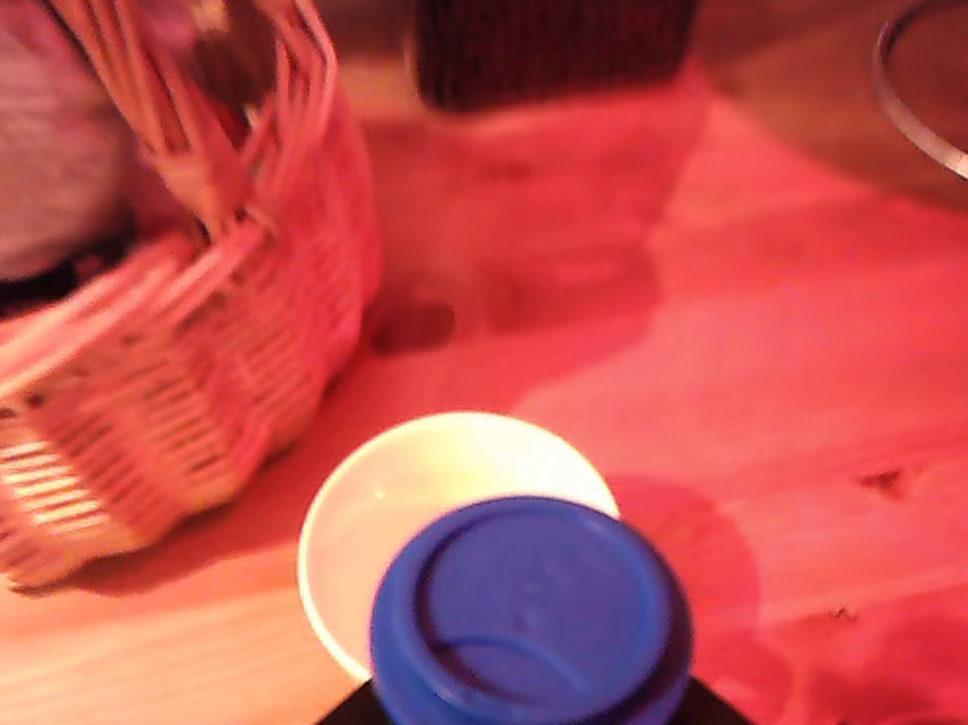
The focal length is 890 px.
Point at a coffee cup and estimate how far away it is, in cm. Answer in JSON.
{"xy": [383, 522], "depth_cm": 25.5}
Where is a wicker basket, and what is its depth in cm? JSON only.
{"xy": [153, 379], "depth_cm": 23.3}
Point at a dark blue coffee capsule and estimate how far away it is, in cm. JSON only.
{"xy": [533, 635], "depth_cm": 9.1}
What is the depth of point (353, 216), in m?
0.291
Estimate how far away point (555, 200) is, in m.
0.401
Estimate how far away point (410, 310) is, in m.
0.367
